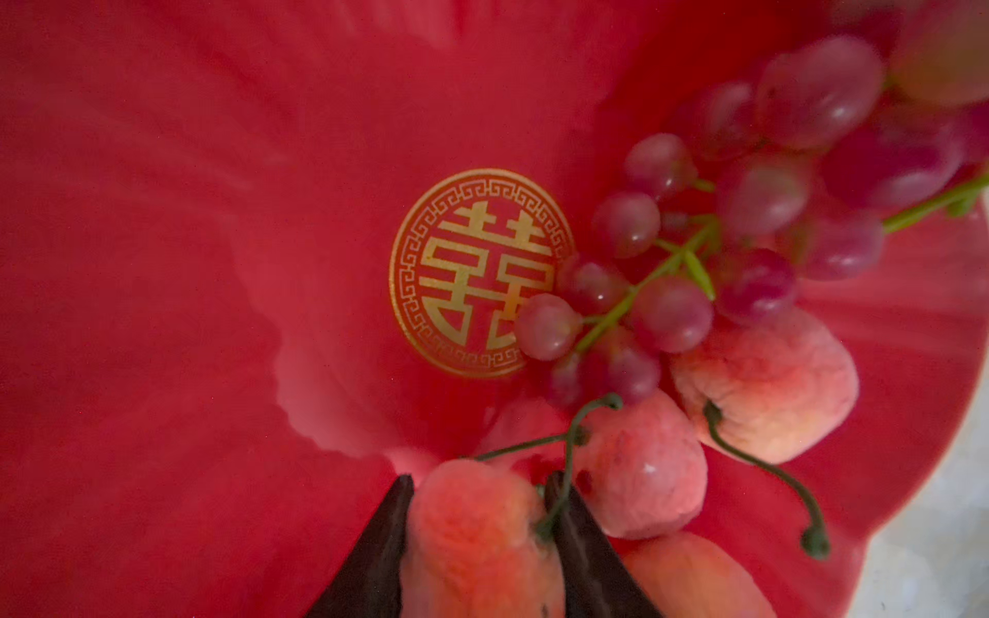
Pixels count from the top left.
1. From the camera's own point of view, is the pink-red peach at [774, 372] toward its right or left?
right
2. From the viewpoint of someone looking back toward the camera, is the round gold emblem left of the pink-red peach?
no
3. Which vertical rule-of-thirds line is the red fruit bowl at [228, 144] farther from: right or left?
right
